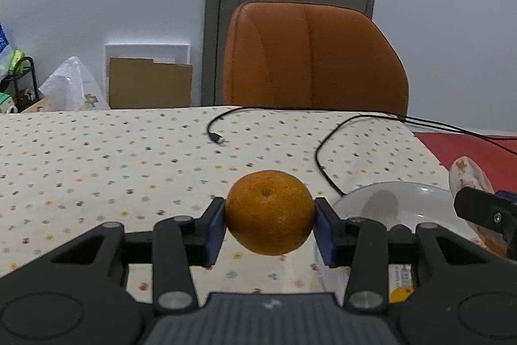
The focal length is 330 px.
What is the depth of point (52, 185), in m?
0.300
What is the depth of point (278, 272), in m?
0.250
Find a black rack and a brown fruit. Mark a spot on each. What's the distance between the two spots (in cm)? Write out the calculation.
Black rack: pixel (20, 71), depth ≈ 134.3 cm
Brown fruit: pixel (269, 213), depth ≈ 13.1 cm
Offset in the image plane ≈ 138.4 cm
Depth offset = 134.3 - 13.1 = 121.2 cm
Total distance = sqrt(offset in the image plane^2 + depth offset^2) = sqrt(138.4^2 + 121.2^2) = 184.0 cm
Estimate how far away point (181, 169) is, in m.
0.358
